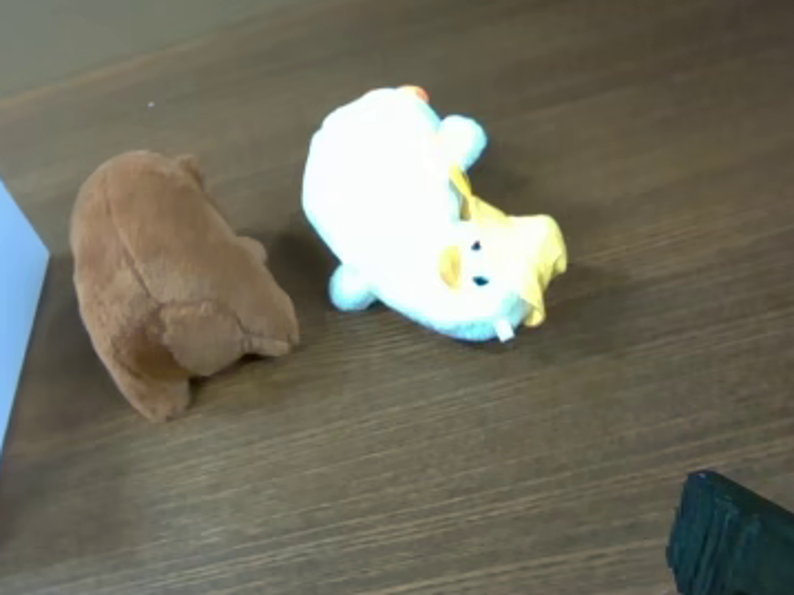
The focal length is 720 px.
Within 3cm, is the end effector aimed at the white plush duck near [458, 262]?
No

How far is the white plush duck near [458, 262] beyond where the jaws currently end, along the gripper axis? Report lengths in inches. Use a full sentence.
Depth-wise, along the approach, the white plush duck near [458, 262] lies in front of the fingers by 7.0in.

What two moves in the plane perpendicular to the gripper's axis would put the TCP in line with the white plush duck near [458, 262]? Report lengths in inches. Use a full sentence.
The sideways and vertical offset from the gripper's axis to the white plush duck near [458, 262] is 1.8in right and 2.1in down.

